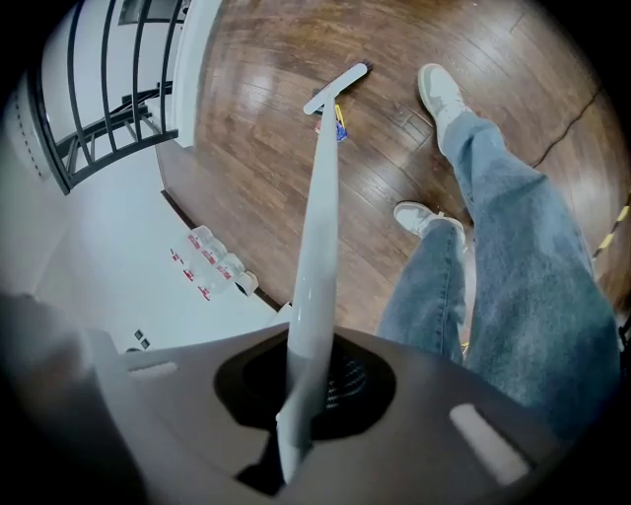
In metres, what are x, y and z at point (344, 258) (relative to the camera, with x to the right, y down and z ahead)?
(0.174, 0.055, 0.784)

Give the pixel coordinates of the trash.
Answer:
(339, 126)

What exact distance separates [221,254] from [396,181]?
5.690 feet

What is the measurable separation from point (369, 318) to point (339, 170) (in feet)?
3.27

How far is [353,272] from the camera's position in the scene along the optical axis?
81.3cm

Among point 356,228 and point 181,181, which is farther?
point 181,181

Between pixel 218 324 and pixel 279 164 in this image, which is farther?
pixel 218 324

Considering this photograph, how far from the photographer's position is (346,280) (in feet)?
2.89

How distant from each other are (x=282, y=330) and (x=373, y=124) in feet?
1.90

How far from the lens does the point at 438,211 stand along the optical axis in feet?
1.40

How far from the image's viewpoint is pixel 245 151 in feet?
2.22

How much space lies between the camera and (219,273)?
1405mm

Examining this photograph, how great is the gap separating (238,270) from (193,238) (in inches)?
26.32

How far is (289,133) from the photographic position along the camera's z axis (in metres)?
0.52

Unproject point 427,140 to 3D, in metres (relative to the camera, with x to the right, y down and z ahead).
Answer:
(0.351, -0.330, 0.325)

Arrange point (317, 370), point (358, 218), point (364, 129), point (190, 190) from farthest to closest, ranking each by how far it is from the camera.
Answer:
point (190, 190)
point (358, 218)
point (364, 129)
point (317, 370)

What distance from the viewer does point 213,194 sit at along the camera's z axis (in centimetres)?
107.7

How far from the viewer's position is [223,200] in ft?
3.43
